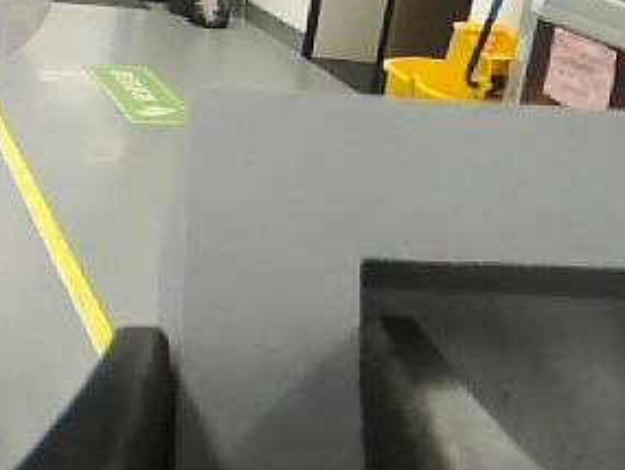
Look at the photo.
For this image, determine the depth of the spot at pixel (264, 165). Give it in mm. A rough figure will do. Format: JSON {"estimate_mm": 99}
From this vantage point, how far off is the spot at pixel (226, 315)? Give it in mm. A rough figure will do. Format: JSON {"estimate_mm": 110}
Range to the spot at pixel (380, 214)? Give it in mm. A rough figure will do. Format: JSON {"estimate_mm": 105}
Report the depth value at the spot at pixel (73, 416). Give it in mm. A rough figure will do. Format: JSON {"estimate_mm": 95}
distance the spot at pixel (97, 422) and the spot at pixel (226, 315)
Give it in mm. A rough figure will do. Format: JSON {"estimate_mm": 18}
How long would a straight line from the spot at pixel (264, 165) to the spot at pixel (380, 214) be? Give it in mm. A rough figure will do. Format: JSON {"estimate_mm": 13}
